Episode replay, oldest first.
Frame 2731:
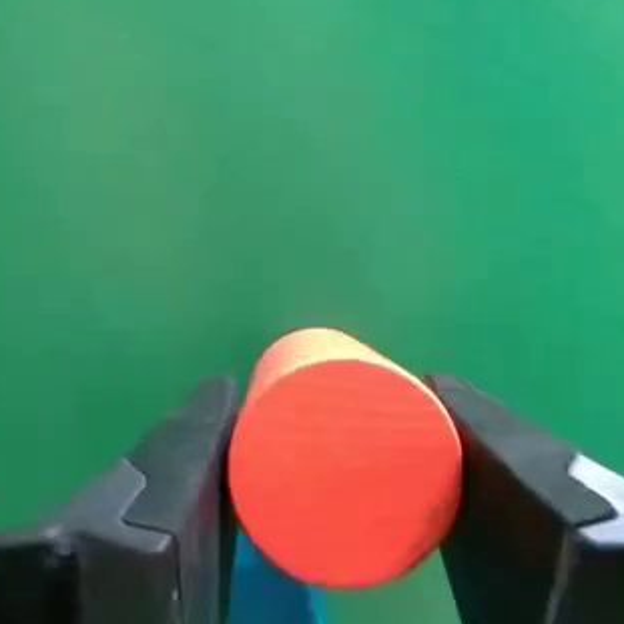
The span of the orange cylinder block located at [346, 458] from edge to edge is 3.0 centimetres.
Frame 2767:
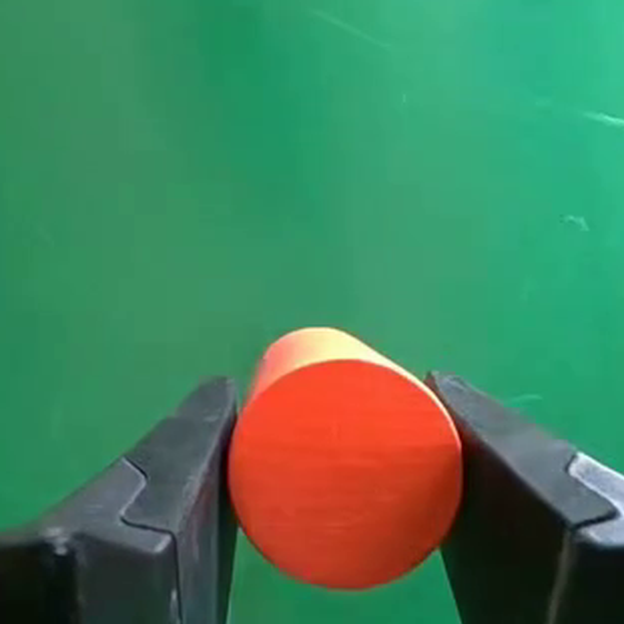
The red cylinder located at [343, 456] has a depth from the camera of 7.9 centimetres.
